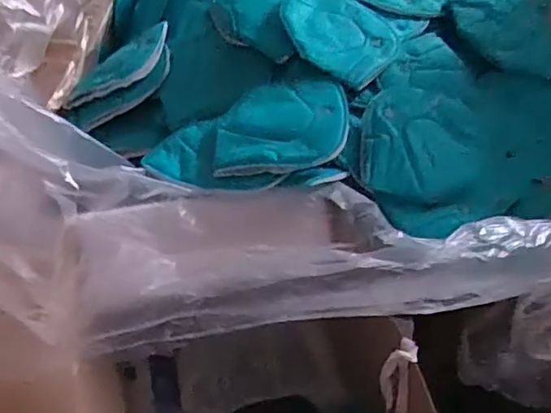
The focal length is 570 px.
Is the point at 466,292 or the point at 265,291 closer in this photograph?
the point at 265,291

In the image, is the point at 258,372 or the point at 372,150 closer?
the point at 372,150

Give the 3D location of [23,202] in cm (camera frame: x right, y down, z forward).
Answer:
(-17.1, -0.2, 38.8)

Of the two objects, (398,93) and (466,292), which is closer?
(466,292)

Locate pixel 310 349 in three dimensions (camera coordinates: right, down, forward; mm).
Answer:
(31, 128, 513)

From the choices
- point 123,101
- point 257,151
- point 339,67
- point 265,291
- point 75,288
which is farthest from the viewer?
point 123,101

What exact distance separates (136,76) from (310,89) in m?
0.184

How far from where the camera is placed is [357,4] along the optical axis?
1.802 feet

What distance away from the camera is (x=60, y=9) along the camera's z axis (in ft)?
2.025

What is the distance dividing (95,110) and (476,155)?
0.363 metres

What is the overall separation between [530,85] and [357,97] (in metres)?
0.188

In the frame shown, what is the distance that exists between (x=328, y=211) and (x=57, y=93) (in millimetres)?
336

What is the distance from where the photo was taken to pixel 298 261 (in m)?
0.352

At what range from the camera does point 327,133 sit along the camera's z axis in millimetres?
441

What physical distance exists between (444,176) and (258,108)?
6.41 inches

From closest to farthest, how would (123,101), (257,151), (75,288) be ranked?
(75,288)
(257,151)
(123,101)

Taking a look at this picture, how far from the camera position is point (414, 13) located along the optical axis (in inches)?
22.78

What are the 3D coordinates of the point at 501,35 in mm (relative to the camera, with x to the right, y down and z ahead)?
(224, -170, 567)

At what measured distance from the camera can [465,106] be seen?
20.29 inches

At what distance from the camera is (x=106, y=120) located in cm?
55.3

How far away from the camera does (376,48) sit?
0.521 metres

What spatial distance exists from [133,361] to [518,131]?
395 mm

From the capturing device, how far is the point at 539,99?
54.9 cm
